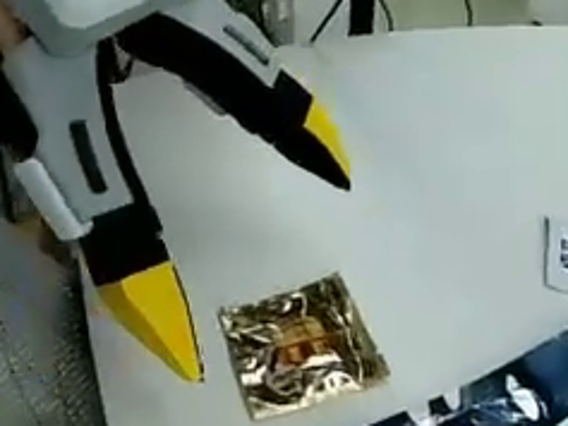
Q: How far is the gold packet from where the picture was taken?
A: 9.1 inches
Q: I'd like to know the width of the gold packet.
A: 2.5 inches
